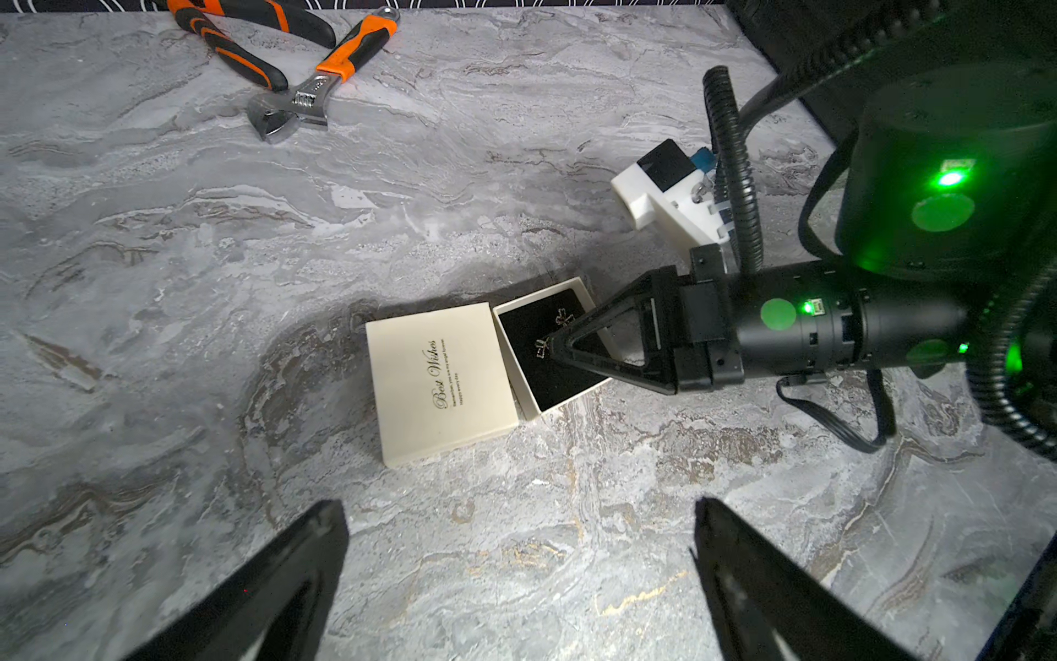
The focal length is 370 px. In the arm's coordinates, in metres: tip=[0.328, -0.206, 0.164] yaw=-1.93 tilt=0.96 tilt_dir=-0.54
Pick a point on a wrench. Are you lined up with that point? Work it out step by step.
Wrench: at (277, 113)
Spot straight below the gripper: (459, 517)
Gap right in the picture ≈ -0.170 m
Gap up in the picture ≈ 0.276 m
Picture right, in the arm's axes = (cos(yaw), sin(yaw)) = (cos(-1.93), sin(-1.93)) = (-0.352, -0.936)
Picture up, in the arm's axes = (-sin(yaw), cos(yaw)) = (0.936, -0.352)
Move = gap right × picture right + gap up × picture up = -0.170 × (-0.352, -0.936) + 0.276 × (0.936, -0.352) = (0.318, 0.062) m
New position = tip + move = (0.328, -0.206) + (0.318, 0.062) = (0.646, -0.144) m
Length of the move = √(0.318² + 0.062²) = 0.324 m
Lined up (within 0.02 m)? 0.324 ≥ 0.02, so no
